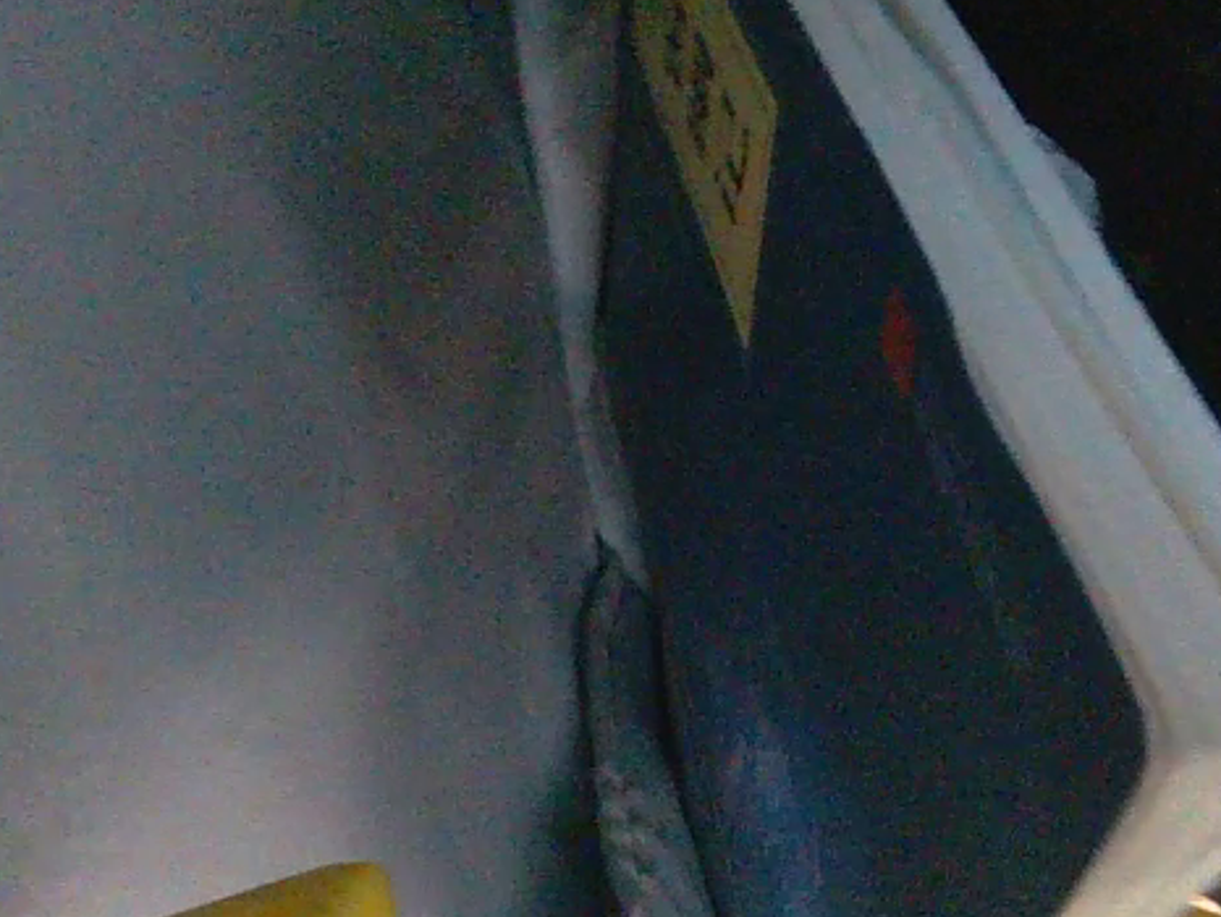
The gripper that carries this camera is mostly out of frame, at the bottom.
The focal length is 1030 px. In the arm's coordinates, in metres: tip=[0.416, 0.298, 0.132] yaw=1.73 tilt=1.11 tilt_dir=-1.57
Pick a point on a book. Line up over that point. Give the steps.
Book: pixel (1010, 661)
Spot straight below the gripper: (837, 862)
Error right in the picture ~ 0.028 m
Error up in the picture ~ 0.034 m
Picture right, in the arm's axes = (cos(yaw), sin(yaw)) = (cos(1.73), sin(1.73)) = (-0.159, 0.987)
Picture up, in the arm's axes = (-sin(yaw), cos(yaw)) = (-0.987, -0.159)
Move = error right * picture right + error up * picture up = 0.028 * (-0.159, 0.987) + 0.034 * (-0.987, -0.159) = (-0.038, 0.022) m
New position = tip + move = (0.416, 0.298) + (-0.038, 0.022) = (0.378, 0.320) m
Length of the move = sqrt((-0.038)**2 + 0.022**2) = 0.044 m
Lined up to begin with (within 0.02 m)? 0.044 >= 0.02, so no
